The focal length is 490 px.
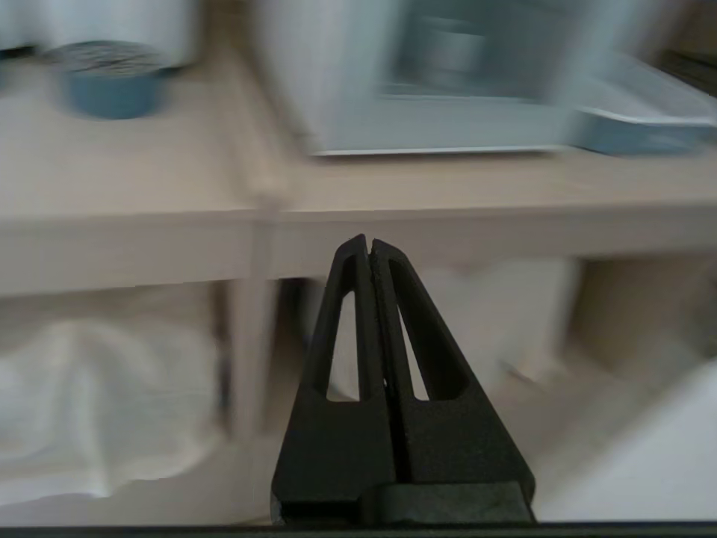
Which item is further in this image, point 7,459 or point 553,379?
point 553,379

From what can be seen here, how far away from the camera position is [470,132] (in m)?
0.638

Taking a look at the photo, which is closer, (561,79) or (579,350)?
(561,79)

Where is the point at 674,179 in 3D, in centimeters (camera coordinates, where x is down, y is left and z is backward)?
(-13.4, -47.1, -76.1)

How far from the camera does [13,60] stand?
630mm

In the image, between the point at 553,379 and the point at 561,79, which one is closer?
the point at 561,79

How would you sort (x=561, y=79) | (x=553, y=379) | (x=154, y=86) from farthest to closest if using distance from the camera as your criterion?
1. (x=553, y=379)
2. (x=561, y=79)
3. (x=154, y=86)

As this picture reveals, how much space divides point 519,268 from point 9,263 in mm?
744

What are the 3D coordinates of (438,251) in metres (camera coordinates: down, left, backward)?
(-0.023, -0.100, -0.621)

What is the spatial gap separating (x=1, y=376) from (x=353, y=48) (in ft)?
2.094

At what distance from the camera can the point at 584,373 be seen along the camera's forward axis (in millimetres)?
1119

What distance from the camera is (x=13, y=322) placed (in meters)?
0.653

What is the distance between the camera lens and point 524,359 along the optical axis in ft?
3.402

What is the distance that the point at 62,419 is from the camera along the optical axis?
0.699 metres

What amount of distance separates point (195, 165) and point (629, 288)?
94.6 centimetres

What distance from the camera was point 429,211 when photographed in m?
0.563

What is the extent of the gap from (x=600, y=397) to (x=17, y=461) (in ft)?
3.774

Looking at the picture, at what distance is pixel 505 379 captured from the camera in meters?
1.052

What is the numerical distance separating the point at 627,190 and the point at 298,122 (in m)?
0.456

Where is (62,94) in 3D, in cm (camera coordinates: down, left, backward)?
(-21.6, 36.5, -58.5)

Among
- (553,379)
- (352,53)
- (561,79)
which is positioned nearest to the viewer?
(352,53)

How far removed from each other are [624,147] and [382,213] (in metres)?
0.462

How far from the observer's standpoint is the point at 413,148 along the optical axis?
2.026 feet
